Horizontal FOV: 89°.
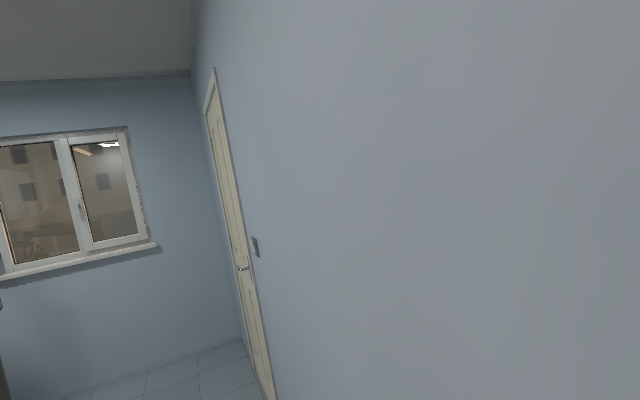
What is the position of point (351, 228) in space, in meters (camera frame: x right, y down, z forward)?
(0.054, 0.049, 0.557)

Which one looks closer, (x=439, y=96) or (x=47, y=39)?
(x=439, y=96)

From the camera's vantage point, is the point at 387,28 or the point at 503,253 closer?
the point at 503,253

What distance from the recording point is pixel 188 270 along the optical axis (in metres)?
2.935

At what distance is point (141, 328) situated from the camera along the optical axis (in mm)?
2802

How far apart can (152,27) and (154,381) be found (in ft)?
8.654

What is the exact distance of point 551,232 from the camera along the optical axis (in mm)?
248

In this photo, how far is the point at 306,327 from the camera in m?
0.944

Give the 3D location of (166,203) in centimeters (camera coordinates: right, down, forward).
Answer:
(-135.0, 3.1, 284.8)

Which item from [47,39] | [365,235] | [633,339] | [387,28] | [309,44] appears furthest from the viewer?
[47,39]

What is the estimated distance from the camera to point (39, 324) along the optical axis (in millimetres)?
2526

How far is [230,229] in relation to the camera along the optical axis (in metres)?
2.332

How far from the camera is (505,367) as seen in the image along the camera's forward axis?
31.2 cm

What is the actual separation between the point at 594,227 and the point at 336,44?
1.318 feet

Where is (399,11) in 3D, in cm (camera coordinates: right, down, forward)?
(8.7, -20.5, 35.3)

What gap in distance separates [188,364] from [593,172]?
3.252 meters

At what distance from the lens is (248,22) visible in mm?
898

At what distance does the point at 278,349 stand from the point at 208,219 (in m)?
1.828

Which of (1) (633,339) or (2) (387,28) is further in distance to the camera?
(2) (387,28)

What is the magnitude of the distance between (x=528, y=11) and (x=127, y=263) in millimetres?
3154

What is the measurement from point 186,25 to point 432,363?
2.285m

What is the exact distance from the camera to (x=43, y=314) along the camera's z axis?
2534mm

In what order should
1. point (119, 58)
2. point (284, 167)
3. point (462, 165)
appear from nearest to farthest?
point (462, 165), point (284, 167), point (119, 58)
